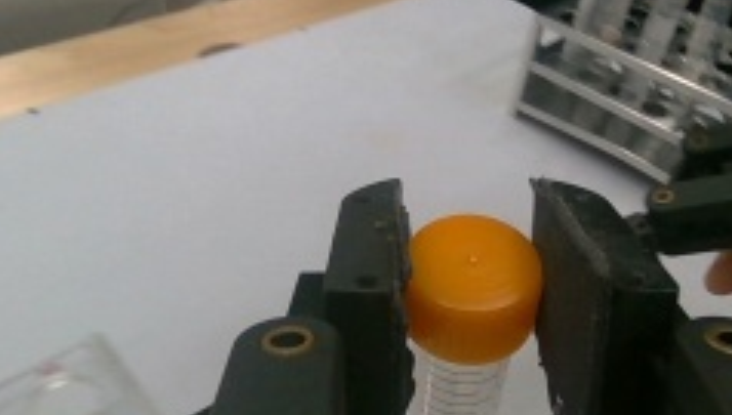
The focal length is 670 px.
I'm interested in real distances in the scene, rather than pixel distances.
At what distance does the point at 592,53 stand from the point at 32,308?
0.345 metres

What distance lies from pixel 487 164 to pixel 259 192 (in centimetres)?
13.9

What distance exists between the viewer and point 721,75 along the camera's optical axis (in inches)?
14.42

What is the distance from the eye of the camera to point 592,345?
7.8cm

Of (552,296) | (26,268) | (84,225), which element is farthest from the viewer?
(84,225)

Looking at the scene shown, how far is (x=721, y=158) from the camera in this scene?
0.648ft

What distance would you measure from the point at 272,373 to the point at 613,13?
0.418 metres

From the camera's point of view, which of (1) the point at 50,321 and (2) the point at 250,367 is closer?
(2) the point at 250,367

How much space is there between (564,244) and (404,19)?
476 mm

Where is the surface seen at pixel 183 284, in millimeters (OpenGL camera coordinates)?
(-83, -35, -310)

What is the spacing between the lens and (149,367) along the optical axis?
27.5 cm

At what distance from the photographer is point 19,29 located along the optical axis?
181.8cm

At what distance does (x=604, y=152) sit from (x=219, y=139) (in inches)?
9.58

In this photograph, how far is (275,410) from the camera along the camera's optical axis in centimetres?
6.3

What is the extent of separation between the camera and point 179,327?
0.292 meters

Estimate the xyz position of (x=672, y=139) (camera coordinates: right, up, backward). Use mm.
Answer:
(178, 39, -381)

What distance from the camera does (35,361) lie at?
272 mm

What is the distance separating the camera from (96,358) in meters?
0.194

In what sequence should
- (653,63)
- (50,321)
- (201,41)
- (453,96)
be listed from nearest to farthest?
1. (50,321)
2. (653,63)
3. (453,96)
4. (201,41)

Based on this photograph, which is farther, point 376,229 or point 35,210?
point 35,210

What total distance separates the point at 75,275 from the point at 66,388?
0.132 meters

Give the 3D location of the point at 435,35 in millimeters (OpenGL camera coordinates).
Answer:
(55, 135, -528)

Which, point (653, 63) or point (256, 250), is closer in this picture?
point (256, 250)
